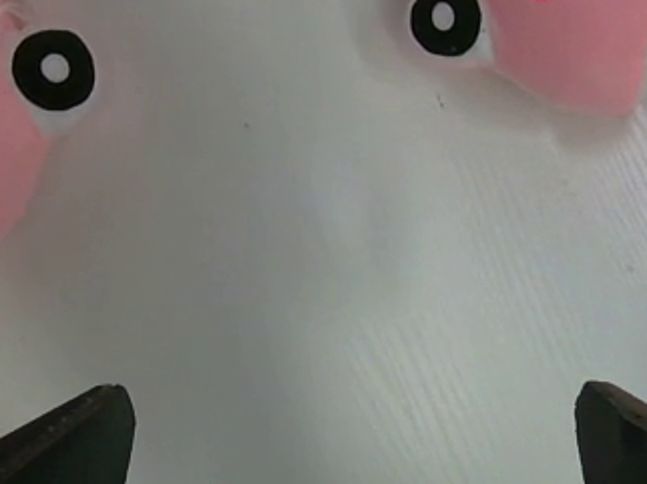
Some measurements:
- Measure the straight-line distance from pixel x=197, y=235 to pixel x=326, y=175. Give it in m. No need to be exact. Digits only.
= 0.06
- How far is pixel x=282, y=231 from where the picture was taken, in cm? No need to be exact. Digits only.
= 35
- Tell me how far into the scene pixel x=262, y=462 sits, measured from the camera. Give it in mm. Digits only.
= 362
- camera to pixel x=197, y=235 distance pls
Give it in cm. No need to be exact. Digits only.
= 35
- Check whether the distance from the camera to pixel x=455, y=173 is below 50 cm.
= yes
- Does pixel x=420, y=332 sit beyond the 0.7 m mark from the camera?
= no
